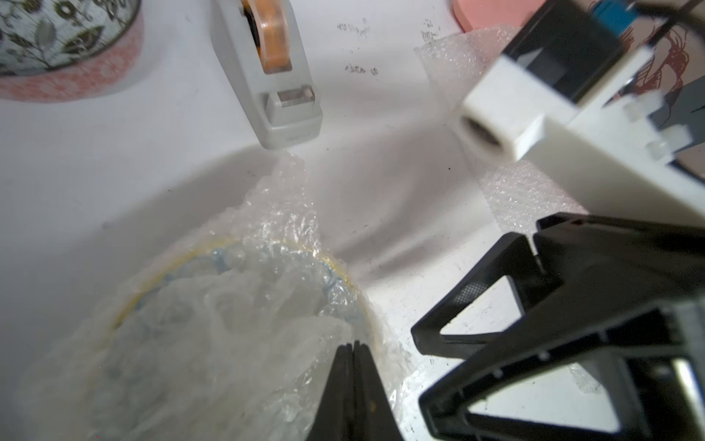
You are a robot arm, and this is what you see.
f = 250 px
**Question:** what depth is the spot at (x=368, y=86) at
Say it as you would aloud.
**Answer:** twenty-five centimetres

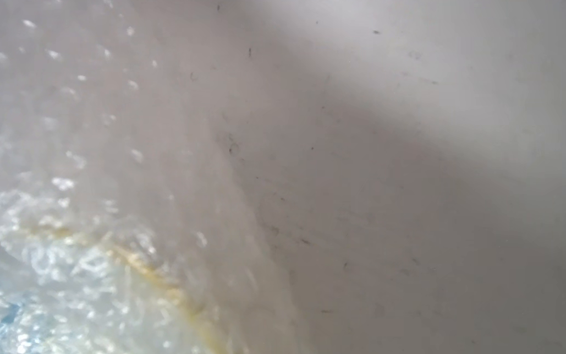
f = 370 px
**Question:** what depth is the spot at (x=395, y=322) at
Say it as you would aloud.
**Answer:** twelve centimetres

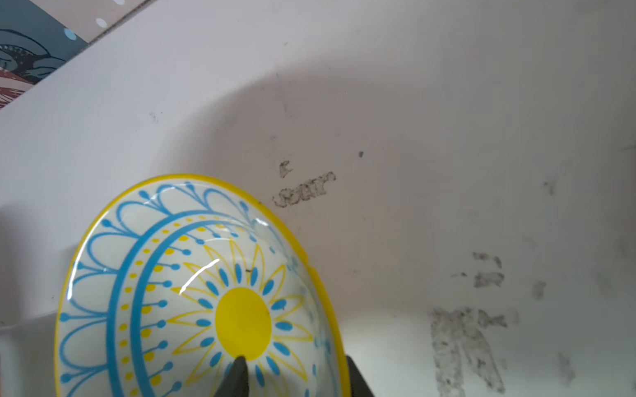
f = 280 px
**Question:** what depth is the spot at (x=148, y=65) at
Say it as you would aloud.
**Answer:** eighteen centimetres

